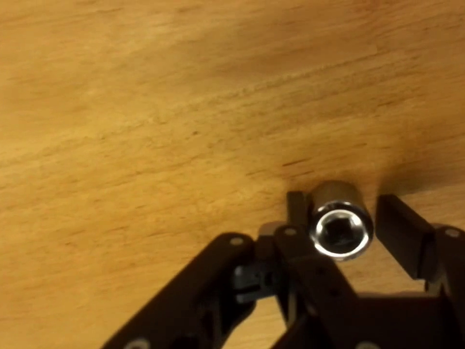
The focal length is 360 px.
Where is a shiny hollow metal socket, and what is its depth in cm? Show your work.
Pixel: (341, 230)
Edge pixels: (322, 183), (353, 258)
Span in pixels = √((353 - 322)² + (258 - 183)²) = 81 px
True span ≈ 3.6 cm
Depth = focal length × true span / span in pixels = 360 × 3.6 / 81 = 16.0 cm
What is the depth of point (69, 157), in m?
0.173
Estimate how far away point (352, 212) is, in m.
0.147
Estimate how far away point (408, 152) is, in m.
0.159
